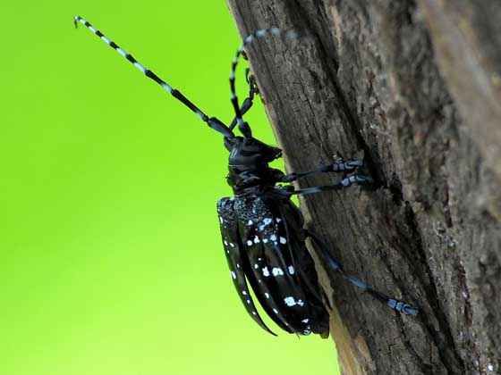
Question: I want to know how far the longhorn beetle @ <270, 217> is from the camera.
a. 9.6 centimetres b. 19.4 centimetres c. 13.6 centimetres d. 6.8 centimetres
Answer: c.

Question: What's the span of the longhorn beetle @ <270, 217> along its longest direction?
a. 1.5 centimetres b. 5.9 centimetres c. 2.9 centimetres
Answer: b.

